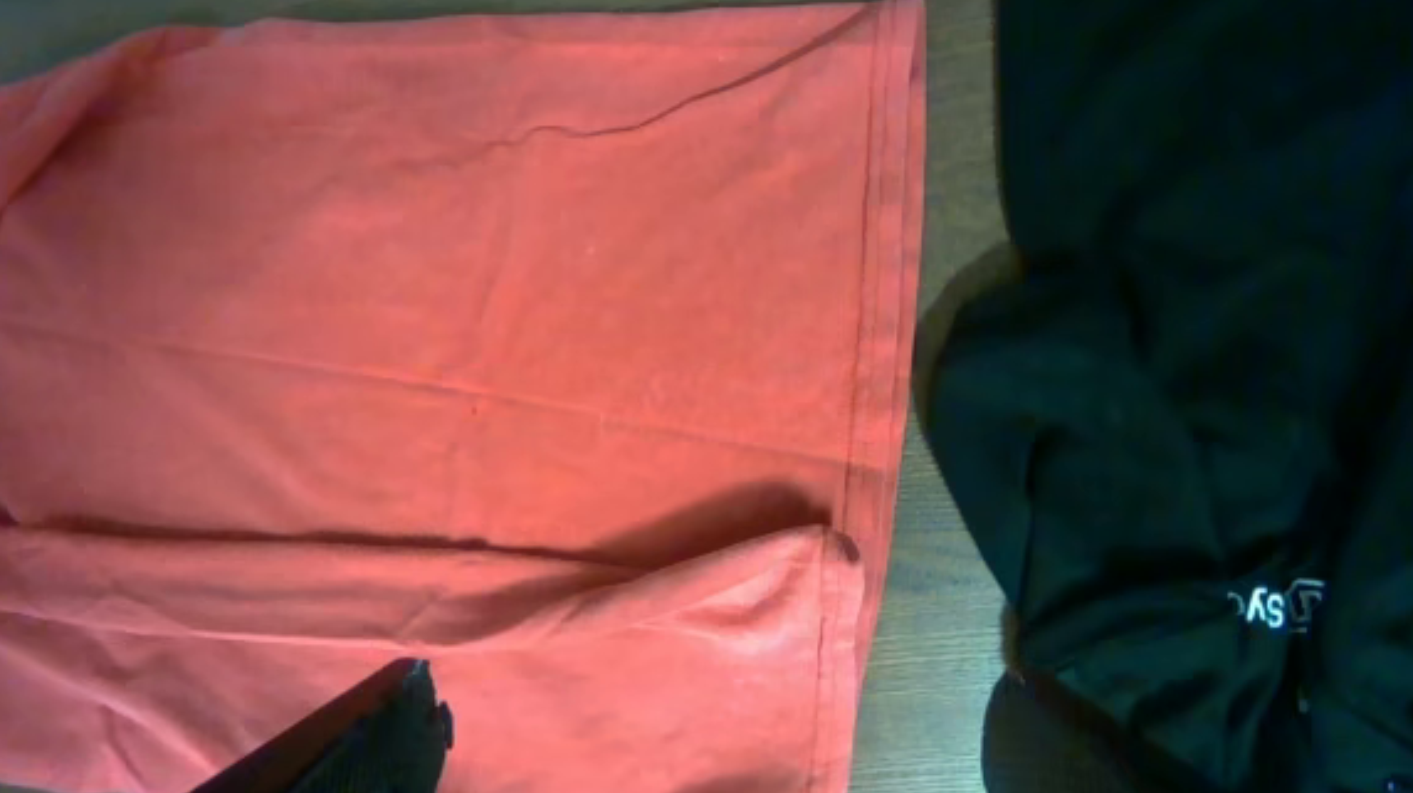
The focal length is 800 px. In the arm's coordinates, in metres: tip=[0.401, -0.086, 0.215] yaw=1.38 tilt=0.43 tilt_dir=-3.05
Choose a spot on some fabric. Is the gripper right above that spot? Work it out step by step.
Fabric: pixel (418, 305)
Spot straight below the gripper: (785, 488)
Gap right in the image ≈ -0.152 m
Gap up in the image ≈ 0.075 m
Image right, in the arm's axes = (cos(yaw), sin(yaw)) = (cos(1.38), sin(1.38)) = (0.190, 0.982)
Image up, in the arm's axes = (-sin(yaw), cos(yaw)) = (-0.982, 0.190)
Move = gap right * image right + gap up * image up = -0.152 * (0.190, 0.982) + 0.075 * (-0.982, 0.190) = (-0.103, -0.135) m
Target = tip + move = (0.401, -0.086) + (-0.103, -0.135) = (0.298, -0.221) m
Length of the move = sqrt((-0.103)^2 + (-0.135)^2) = 0.170 m
Lined up (within 0.02 m)? 0.170 >= 0.02, so no
